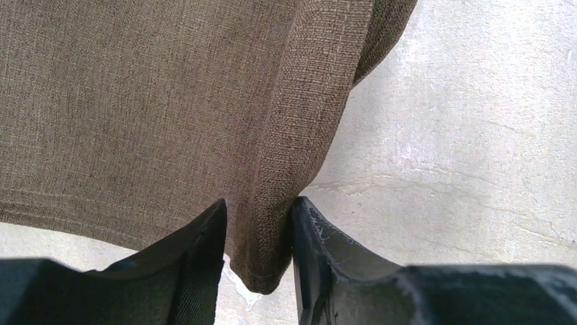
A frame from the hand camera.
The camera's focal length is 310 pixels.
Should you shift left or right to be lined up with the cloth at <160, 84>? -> That's left.
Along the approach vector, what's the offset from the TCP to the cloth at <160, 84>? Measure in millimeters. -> Approximately 58 mm.
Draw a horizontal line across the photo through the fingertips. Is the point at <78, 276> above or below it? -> In the photo, the point at <78, 276> is below the fingertips.
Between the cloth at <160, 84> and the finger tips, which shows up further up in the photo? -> The cloth at <160, 84> is further up in the photo.
